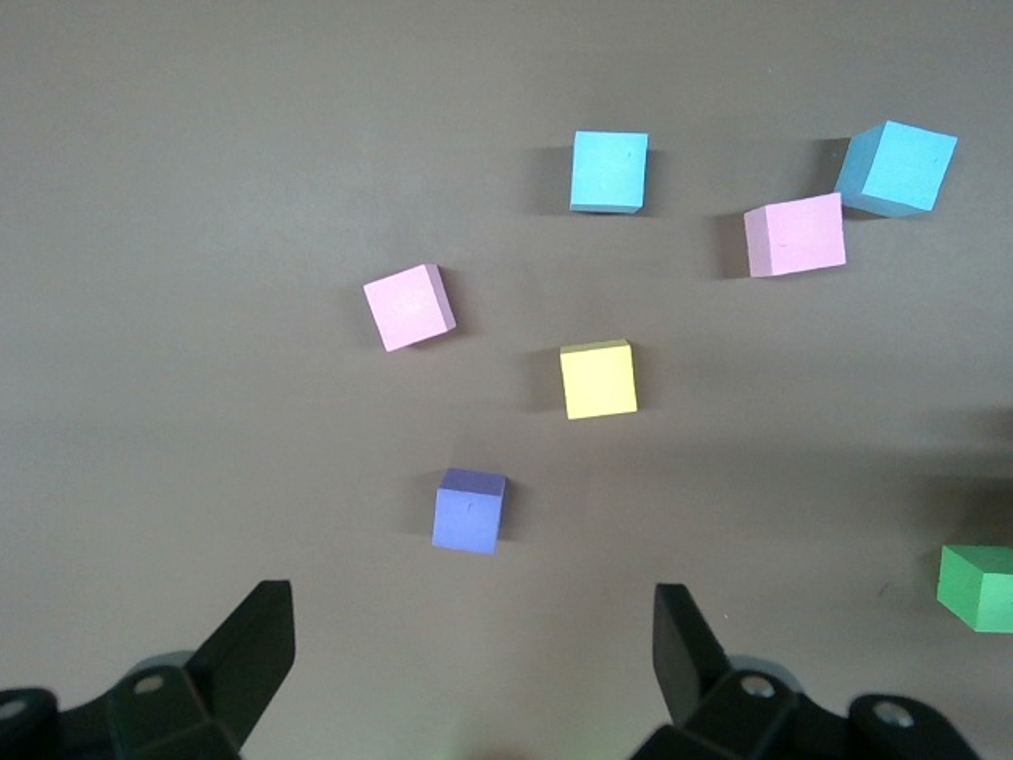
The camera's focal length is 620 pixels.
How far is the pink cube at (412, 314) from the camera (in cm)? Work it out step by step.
Actual size ≈ 6.2 cm
Endpoints: (399, 273), (421, 339)
Size in pixels = √((421 − 399)² + (339 − 273)²) = 70 px
Depth = focal length × actual size ÷ size in pixels = 620 × 6.2 ÷ 70 = 54.9 cm
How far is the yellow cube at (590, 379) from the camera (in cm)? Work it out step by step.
Actual size ≈ 6.2 cm
Endpoints: (564, 383), (634, 375)
Size in pixels = √((634 − 564)² + (383 − 375)²) = 70 px
Depth = focal length × actual size ÷ size in pixels = 620 × 6.2 ÷ 70 = 54.9 cm
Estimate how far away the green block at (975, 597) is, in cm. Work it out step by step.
Actual size ≈ 7.9 cm
Endpoints: (975, 547), (975, 630)
Size in pixels = 630 − 547 = 83 px
Depth = focal length × actual size ÷ size in pixels = 620 × 7.9 ÷ 83 = 59.0 cm
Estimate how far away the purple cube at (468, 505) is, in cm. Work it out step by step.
Actual size ≈ 8.1 cm
Endpoints: (462, 550), (474, 470)
Size in pixels = √((474 − 462)² + (550 − 470)²) = 81 px
Depth = focal length × actual size ÷ size in pixels = 620 × 8.1 ÷ 81 = 62.0 cm
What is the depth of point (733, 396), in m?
0.603
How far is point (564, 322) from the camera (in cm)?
60.1
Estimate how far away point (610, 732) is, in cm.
67.9
